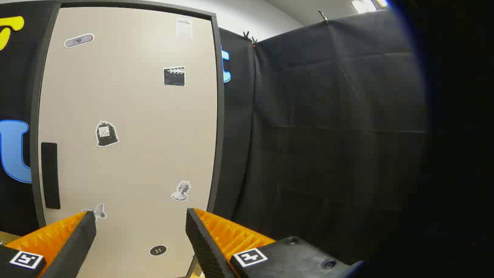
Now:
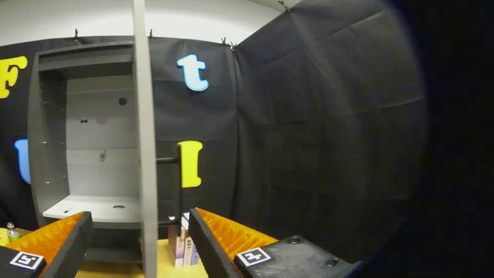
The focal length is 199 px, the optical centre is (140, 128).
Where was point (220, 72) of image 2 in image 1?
[241, 66]
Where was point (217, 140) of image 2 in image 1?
[230, 137]
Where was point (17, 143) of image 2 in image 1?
[0, 125]
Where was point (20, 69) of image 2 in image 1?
[14, 31]
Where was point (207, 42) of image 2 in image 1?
[232, 33]
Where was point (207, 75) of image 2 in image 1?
[229, 67]
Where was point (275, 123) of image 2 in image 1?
[294, 127]
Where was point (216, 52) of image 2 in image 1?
[239, 45]
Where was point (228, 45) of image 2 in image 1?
[249, 40]
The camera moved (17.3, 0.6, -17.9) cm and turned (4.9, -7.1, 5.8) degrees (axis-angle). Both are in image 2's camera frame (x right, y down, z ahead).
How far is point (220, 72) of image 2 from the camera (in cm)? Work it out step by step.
Same point in image 1: (241, 66)
Lens distortion: too large to triangulate
Depth ≈ 117.9 cm
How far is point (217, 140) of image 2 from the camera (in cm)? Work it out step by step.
Same point in image 1: (230, 137)
Lens distortion: too large to triangulate
Depth ≈ 112.5 cm
